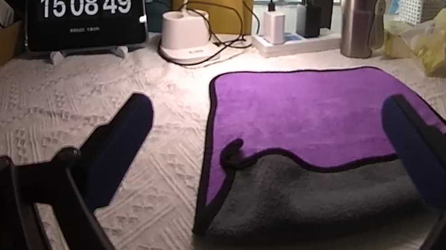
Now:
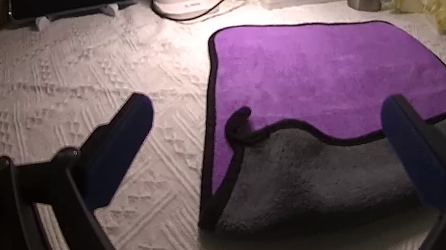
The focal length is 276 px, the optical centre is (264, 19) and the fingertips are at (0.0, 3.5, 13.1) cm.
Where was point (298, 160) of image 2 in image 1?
[279, 179]
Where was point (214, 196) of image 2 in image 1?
[207, 208]
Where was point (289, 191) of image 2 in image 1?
[270, 204]
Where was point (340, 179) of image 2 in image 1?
[315, 198]
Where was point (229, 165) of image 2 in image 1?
[221, 185]
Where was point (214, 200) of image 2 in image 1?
[207, 211]
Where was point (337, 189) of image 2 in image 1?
[312, 204]
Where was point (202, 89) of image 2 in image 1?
[202, 125]
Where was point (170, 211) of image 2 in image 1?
[168, 219]
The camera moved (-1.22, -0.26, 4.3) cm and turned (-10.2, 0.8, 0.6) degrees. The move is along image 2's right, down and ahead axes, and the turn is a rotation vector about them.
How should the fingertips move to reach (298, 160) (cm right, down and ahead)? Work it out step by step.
In image 1: (279, 179)
Lens distortion: too large to triangulate
Depth by eye: about 15.8 cm
Right of the camera: about 2.2 cm
Down from the camera: about 9.0 cm
Offset = (right, down, depth) - fingertips = (2.2, 9.0, 15.8) - (0.0, 3.5, 13.1) = (2.2, 5.5, 2.7) cm
Is that point where the fingertips would close? no
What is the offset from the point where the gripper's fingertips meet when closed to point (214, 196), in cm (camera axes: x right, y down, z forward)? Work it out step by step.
In image 1: (207, 208)
Lens distortion: too large to triangulate
Depth by eye: about 14.6 cm
Right of the camera: about -3.1 cm
Down from the camera: about 11.2 cm
Offset = (right, down, depth) - fingertips = (-3.1, 11.2, 14.6) - (0.0, 3.5, 13.1) = (-3.1, 7.7, 1.5) cm
Is that point where the fingertips would close? no
